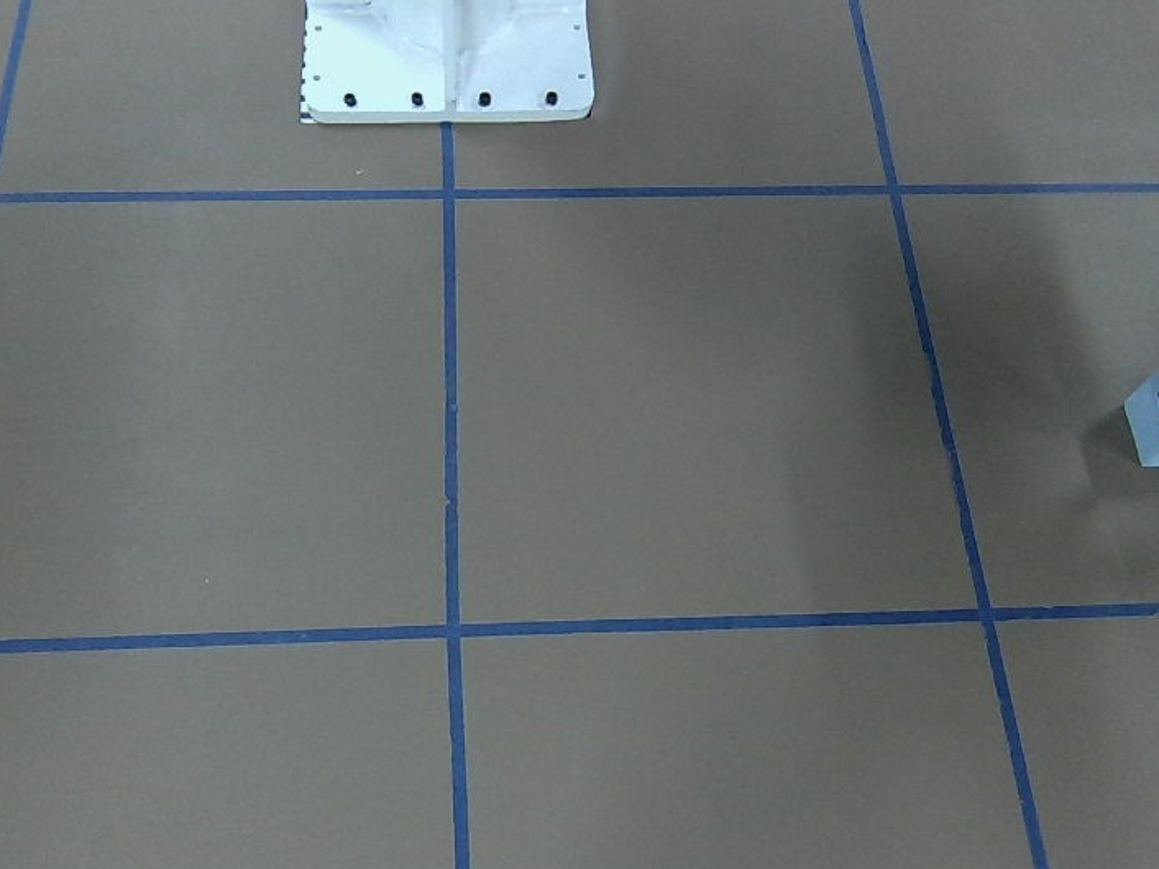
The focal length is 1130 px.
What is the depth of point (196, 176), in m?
0.997
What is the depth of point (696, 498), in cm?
89.0
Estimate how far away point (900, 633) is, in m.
0.850
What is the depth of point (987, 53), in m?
1.105
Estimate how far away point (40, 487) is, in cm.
86.8
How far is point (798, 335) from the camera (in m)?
0.960
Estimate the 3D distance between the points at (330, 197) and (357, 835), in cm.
53.8
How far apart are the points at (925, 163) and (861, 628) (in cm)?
45.8
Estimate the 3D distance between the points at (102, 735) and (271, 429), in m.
0.258
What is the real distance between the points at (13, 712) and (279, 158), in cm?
51.8
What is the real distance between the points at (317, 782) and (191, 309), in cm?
40.4
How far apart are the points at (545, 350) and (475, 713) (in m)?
0.306
